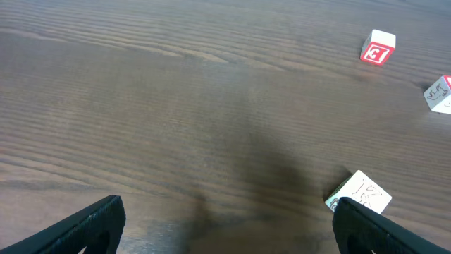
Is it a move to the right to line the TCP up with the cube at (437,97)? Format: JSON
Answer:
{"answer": true}
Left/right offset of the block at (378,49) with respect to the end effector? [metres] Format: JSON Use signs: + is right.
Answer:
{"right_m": 0.195}
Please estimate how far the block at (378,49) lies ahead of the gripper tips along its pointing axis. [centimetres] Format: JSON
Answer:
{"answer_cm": 23.7}
